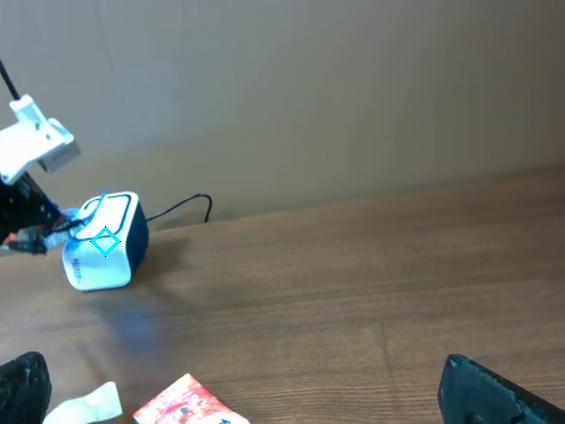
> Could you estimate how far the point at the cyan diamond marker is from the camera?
0.507 m.
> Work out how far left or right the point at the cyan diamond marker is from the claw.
Left: 0.177 m.
